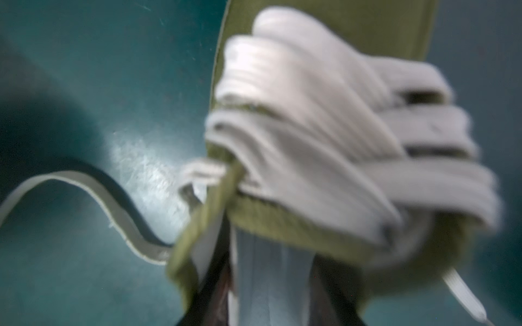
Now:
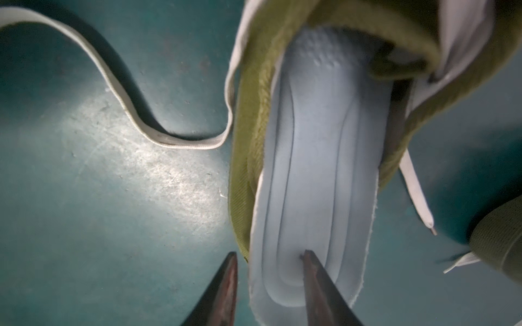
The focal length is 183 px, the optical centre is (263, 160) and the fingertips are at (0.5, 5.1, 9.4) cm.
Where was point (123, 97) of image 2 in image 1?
[124, 228]
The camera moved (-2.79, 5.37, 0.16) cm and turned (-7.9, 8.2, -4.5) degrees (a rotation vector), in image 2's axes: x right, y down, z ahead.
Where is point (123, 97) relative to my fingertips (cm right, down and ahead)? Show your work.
In image 1: (124, 228)
Lens distortion: small, but non-square pixels can throw off triangulation
Estimated depth ≈ 11.7 cm
Right of the camera ≈ -9.0 cm
Down from the camera ≈ -3.8 cm
Offset = (right, down, depth) - fingertips = (-9.0, -3.8, 11.7) - (0.5, 5.1, 9.4) = (-9.5, -8.9, 2.3) cm
Would closing now pinch that exact spot? no
